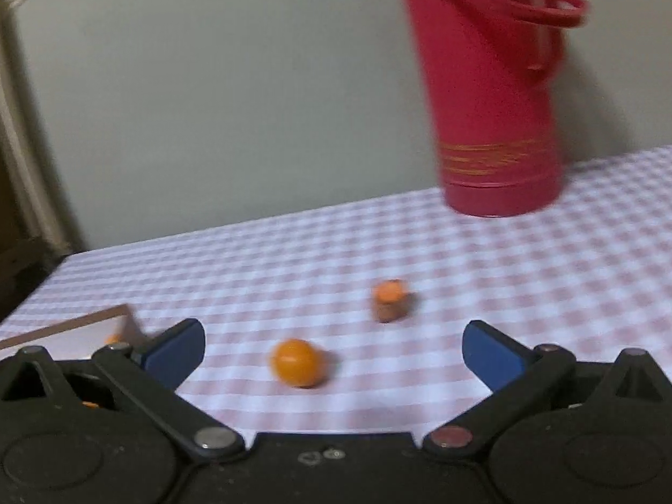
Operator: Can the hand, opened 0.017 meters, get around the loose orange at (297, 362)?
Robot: No
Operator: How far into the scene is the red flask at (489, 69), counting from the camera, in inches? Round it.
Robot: 13
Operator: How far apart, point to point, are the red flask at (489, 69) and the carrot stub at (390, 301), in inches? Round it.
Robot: 9
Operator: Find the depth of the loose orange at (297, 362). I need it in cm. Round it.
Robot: 24
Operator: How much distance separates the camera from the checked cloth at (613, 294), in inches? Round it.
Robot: 9
